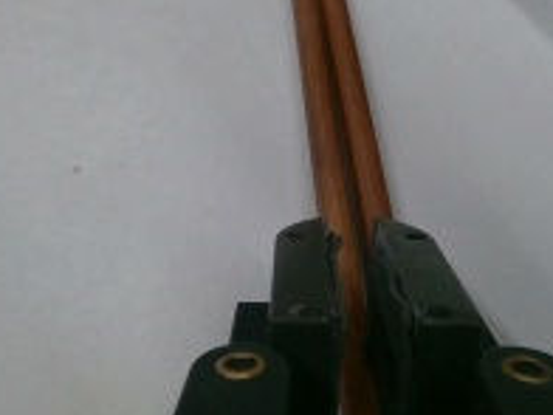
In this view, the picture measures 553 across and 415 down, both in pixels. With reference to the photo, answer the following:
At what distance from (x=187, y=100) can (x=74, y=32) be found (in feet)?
0.11

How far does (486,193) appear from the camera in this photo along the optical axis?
0.433 ft

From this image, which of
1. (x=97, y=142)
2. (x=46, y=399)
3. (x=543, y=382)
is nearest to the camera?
(x=543, y=382)

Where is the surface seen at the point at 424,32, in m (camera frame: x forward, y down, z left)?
(0.149, -0.042, -0.036)

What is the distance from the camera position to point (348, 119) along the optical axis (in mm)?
135

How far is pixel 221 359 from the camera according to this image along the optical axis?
0.219 ft

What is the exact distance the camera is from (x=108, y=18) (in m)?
0.15

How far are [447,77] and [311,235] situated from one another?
2.87 inches

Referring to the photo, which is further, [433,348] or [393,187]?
[393,187]

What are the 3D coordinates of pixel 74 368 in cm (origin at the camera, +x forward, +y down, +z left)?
(11.6, 3.0, 3.8)

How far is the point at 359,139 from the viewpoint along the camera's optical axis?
13.0 centimetres

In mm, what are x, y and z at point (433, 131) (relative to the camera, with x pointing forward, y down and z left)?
(138, -17, -35)

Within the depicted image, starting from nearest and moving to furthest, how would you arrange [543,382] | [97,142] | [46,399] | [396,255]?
1. [543,382]
2. [396,255]
3. [46,399]
4. [97,142]

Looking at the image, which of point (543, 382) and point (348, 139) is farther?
point (348, 139)

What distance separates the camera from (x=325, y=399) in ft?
0.23

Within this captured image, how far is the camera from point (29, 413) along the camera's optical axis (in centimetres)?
11.3

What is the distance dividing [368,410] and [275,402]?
0.095 ft

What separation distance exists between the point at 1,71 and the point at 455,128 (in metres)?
0.10

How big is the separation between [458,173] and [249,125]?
0.154ft

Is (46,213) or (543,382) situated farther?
(46,213)

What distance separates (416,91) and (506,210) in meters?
0.03

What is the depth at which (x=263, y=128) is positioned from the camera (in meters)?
0.14

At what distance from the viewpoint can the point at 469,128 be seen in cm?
13.9
